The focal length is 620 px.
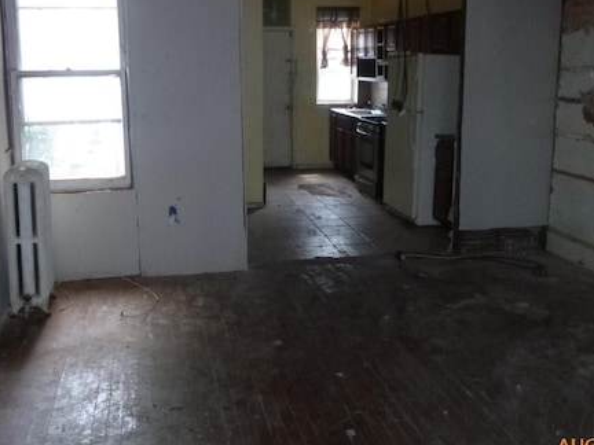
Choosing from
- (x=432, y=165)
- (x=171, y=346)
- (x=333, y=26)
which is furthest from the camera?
(x=333, y=26)

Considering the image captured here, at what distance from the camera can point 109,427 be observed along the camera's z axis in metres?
2.74

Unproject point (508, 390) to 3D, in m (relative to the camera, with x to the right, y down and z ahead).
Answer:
(1.03, 0.81, 3.06)

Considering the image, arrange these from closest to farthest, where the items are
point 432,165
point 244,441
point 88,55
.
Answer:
point 244,441 → point 88,55 → point 432,165

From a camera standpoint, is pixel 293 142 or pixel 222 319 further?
pixel 293 142

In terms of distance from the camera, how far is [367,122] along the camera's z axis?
7152 millimetres

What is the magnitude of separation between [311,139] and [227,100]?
479cm

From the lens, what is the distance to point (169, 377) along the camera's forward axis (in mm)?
3177

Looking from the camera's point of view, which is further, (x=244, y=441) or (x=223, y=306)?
(x=223, y=306)

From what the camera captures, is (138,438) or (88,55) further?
(88,55)

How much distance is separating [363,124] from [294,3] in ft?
8.30

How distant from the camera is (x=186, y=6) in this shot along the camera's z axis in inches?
167

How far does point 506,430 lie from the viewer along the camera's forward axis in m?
2.74

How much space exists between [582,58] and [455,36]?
155 centimetres

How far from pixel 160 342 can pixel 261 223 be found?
8.83 feet

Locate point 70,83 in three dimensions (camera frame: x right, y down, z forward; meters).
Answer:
(-1.58, -0.98, 4.25)

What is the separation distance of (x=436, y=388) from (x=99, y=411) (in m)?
1.60

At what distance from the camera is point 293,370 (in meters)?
3.25

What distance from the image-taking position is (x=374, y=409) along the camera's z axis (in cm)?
289

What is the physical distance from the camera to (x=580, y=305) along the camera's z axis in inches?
161

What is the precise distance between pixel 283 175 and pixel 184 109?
4375 mm

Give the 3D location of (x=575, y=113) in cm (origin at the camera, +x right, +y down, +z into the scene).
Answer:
(220, -87, 483)

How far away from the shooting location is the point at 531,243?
528cm
